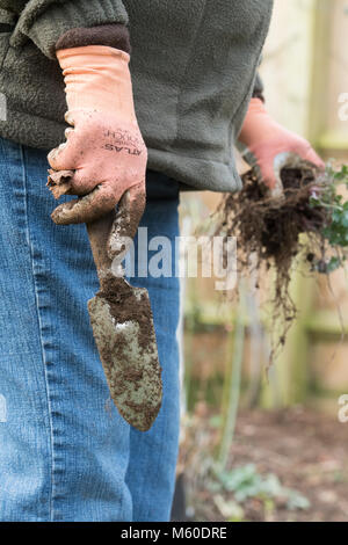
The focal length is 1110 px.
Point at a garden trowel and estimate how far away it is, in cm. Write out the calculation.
Pixel: (122, 328)
Edge pixels: (66, 173), (150, 426)
Size in pixels = √((150 − 66)² + (426 − 173)²) = 267 px
Actual size ≈ 27.2 cm
Distance from the camera = focal length × actual size / size in pixels = 1110 × 27.2 / 267 = 113.1 cm
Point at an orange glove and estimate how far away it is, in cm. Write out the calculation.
Pixel: (99, 136)
Edge pixels: (96, 45), (101, 215)
Size in pixels = √((101 − 96)² + (215 − 45)²) = 170 px
Actual size ≈ 17.1 cm
Distance from the camera = focal length × actual size / size in pixels = 1110 × 17.1 / 170 = 111.7 cm
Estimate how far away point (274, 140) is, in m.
1.57
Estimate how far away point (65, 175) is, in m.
1.10
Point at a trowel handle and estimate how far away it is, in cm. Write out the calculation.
Pixel: (101, 242)
Edge pixels: (100, 278), (103, 216)
Size in pixels = √((103 − 100)² + (278 − 216)²) = 62 px
Actual size ≈ 6.4 cm
Distance from the camera = focal length × actual size / size in pixels = 1110 × 6.4 / 62 = 114.6 cm
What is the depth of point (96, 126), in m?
1.11
